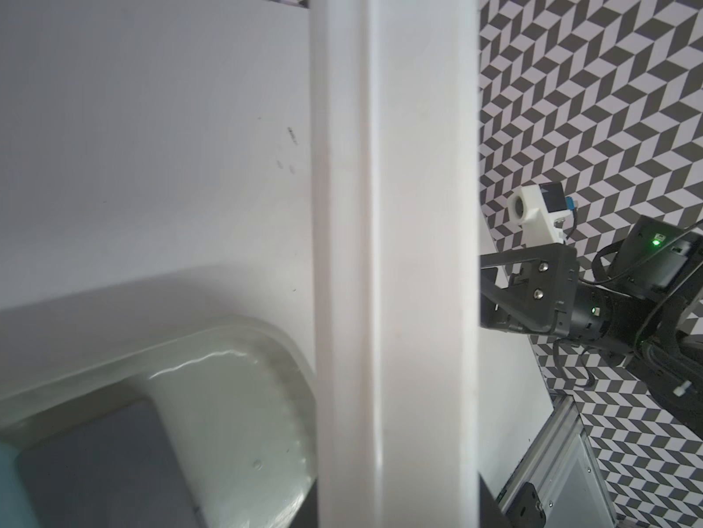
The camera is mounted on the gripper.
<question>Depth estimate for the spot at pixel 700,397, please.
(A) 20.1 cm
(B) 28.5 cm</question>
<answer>(A) 20.1 cm</answer>
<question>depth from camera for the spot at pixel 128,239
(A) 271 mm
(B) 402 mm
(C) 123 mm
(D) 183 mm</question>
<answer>(A) 271 mm</answer>
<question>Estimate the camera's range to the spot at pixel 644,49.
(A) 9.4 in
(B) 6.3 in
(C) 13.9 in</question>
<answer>(C) 13.9 in</answer>
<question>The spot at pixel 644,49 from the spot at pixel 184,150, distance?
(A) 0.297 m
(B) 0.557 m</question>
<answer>(B) 0.557 m</answer>
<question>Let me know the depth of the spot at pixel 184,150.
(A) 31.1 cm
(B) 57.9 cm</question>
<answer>(A) 31.1 cm</answer>
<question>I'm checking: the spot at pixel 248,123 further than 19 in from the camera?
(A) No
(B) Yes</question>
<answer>(A) No</answer>
